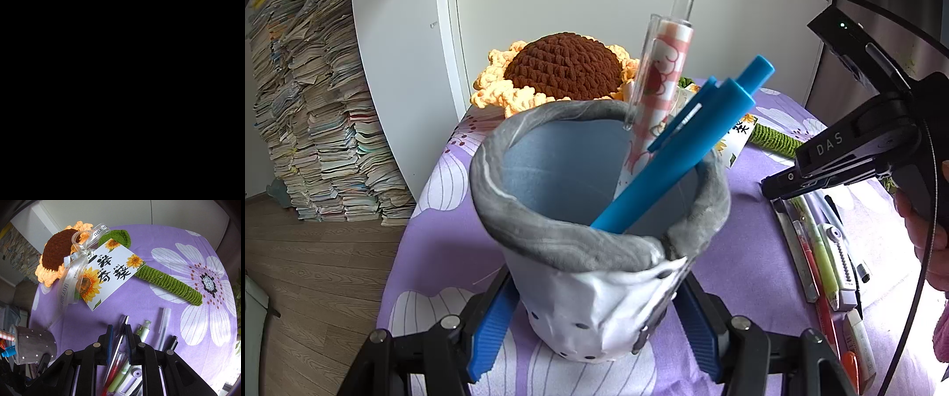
What depth does the camera see the crochet sunflower located at (57,251) at, in mm? Number only. Answer: 145
Is the printed card located at (111,270) nearer the camera than the red pen located at (117,365) is? (Y/N) Answer: N.
Work out how far the green stem located at (168,281) is from the camera's viewpoint. Measure in mm. Number only. Answer: 118
